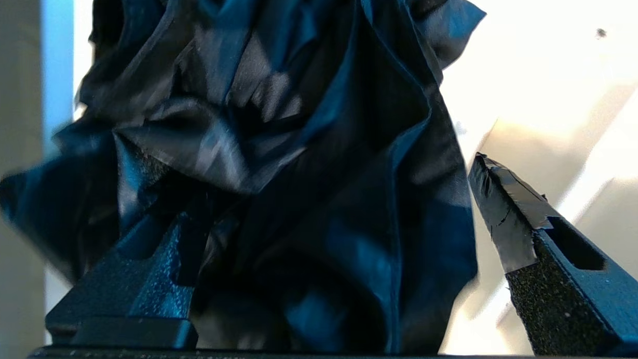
Query: depth from camera for point [523, 134]
Result: 51 cm.
Query: Report the depth value at point [562, 90].
Result: 48 cm.
Query: At what distance from the camera does point [517, 58] appear?
Result: 47 cm.
